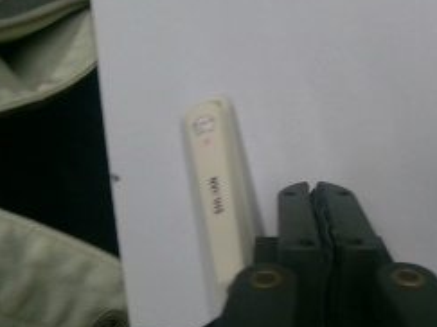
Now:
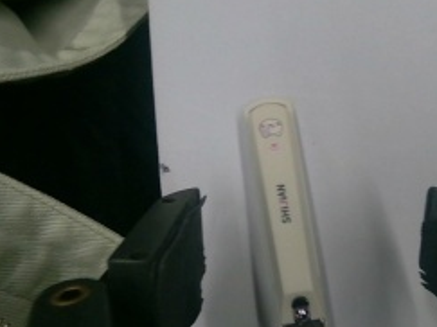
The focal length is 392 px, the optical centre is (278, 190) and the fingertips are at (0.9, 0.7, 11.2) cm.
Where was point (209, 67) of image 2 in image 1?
[151, 76]
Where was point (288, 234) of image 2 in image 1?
[220, 225]
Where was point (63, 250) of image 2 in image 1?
[48, 269]
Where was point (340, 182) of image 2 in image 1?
[274, 168]
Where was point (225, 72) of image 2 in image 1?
[165, 79]
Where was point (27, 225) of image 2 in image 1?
[10, 249]
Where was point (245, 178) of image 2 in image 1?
[188, 175]
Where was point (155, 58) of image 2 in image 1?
[102, 75]
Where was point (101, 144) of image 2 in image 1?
[84, 168]
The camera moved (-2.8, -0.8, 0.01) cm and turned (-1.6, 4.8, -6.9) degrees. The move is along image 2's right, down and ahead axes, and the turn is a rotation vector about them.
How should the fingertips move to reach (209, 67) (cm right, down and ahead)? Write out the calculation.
Same point in image 1: (151, 76)
Lens distortion: small
With the camera's turn undone = (151, 76) rotated by (1.6, -4.8, 6.9) degrees = (128, 43)
Shift in x = 128 - 209 = -81 px
Pixels from centre = 128 - 278 = -150 px
Depth = (focal length * move right - pixels from centre * move ahead) / shift = (392 * (-2.8) - (-150) * 0.01) / (-81) = (-1097.6 - (-1.5)) / (-81) = -1096.1 / (-81) = 13.5 cm
Right of the camera = (x - centre x) * depth / focal length = (209 - 278) * 13.5 / 392 = -2.4 cm
Down from the camera = (y - centre y) * depth / focal length = (67 - 190) * 13.5 / 392 = -4.2 cm
From the fingertips = (right, down, depth) - fingertips = (-2.4, -4.2, 13.5) - (0.9, 0.7, 11.2) = (-3.3, -4.9, 2.3) cm
Between the fingers? no
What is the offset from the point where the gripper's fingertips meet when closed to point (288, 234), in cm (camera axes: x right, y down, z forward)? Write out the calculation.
Same point in image 1: (220, 225)
Lens distortion: small
With the camera's turn undone = (220, 225) rotated by (1.6, -4.8, 6.9) degrees = (183, 205)
Shift in x = 183 - 288 = -105 px
Pixels from centre = 183 - 278 = -95 px
Depth = (focal length * move right - pixels from centre * move ahead) / shift = (392 * (-2.8) - (-95) * 0.01) / (-105) = (-1097.6 - (-0.95)) / (-105) = -1096.65 / (-105) = 10.4 cm
Right of the camera = (x - centre x) * depth / focal length = (288 - 278) * 10.4 / 392 = 0.3 cm
Down from the camera = (y - centre y) * depth / focal length = (234 - 190) * 10.4 / 392 = 1.2 cm
From the fingertips = (right, down, depth) - fingertips = (0.3, 1.2, 10.4) - (0.9, 0.7, 11.2) = (-0.6, 0.5, -0.8) cm
Between the fingers? yes
